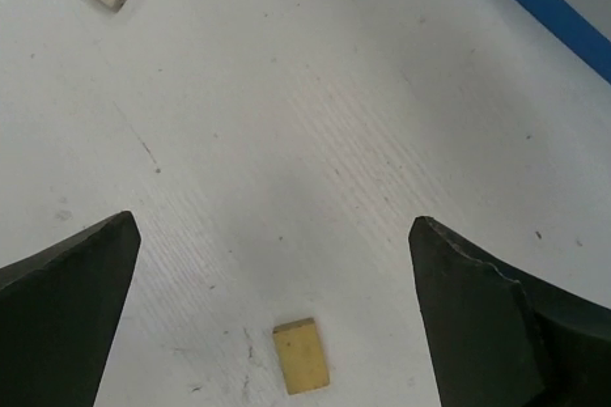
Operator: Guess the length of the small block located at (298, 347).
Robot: 34 mm.
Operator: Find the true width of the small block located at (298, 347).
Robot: 22 mm.
